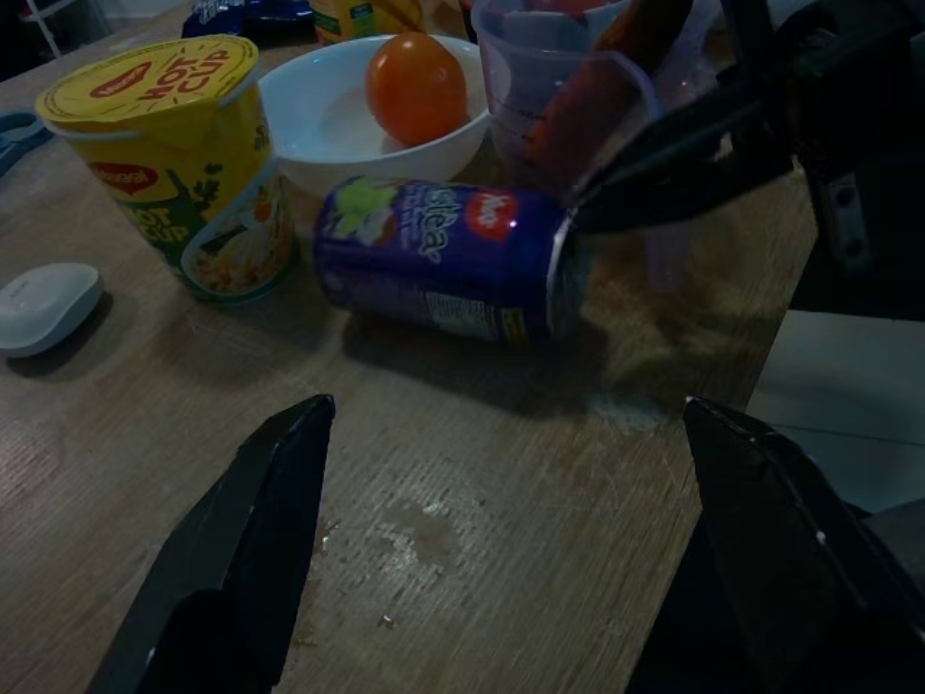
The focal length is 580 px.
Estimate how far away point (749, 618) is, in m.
0.079
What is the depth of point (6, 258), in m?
0.356
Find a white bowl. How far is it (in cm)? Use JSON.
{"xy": [328, 140], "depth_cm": 39.3}
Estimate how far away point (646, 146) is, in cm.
21.2
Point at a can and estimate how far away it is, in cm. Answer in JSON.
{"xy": [477, 260], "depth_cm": 23.5}
